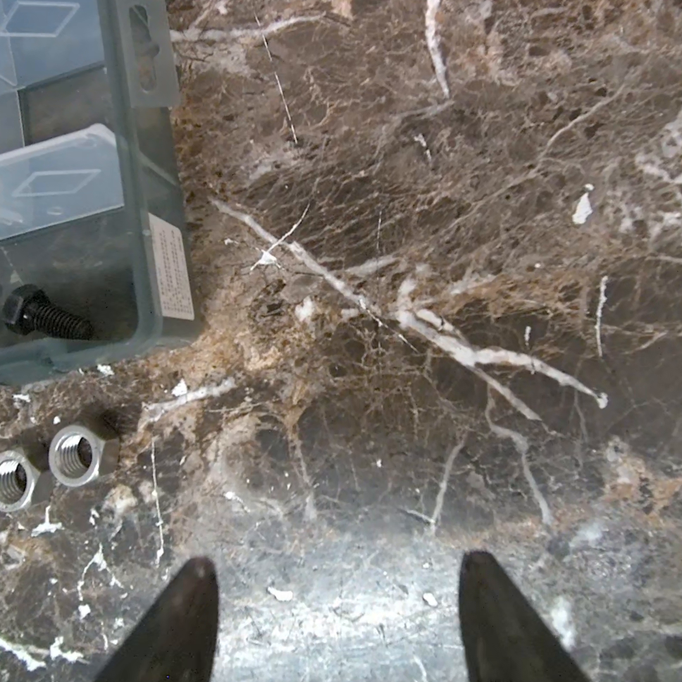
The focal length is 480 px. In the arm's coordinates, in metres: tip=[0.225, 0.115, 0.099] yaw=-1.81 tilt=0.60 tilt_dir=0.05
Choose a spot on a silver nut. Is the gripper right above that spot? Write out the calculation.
Silver nut: pixel (19, 487)
Spot straight below the gripper: (381, 477)
Offset right in the image ~ -0.156 m
Offset up in the image ~ -0.008 m
Image right, in the arm's axes = (cos(yaw), sin(yaw)) = (cos(-1.81), sin(-1.81)) = (-0.237, -0.972)
Image up, in the arm's axes = (-sin(yaw), cos(yaw)) = (0.972, -0.237)
Move = offset right * image right + offset up * image up = -0.156 * (-0.237, -0.972) + (-0.008) * (0.972, -0.237) = (0.029, 0.154) m
New position = tip + move = (0.225, 0.115) + (0.029, 0.154) = (0.254, 0.269) m
Distance to move = sqrt(0.029**2 + 0.154**2) = 0.157 m
Lined up (within 0.02 m)? 0.157 >= 0.02, so no
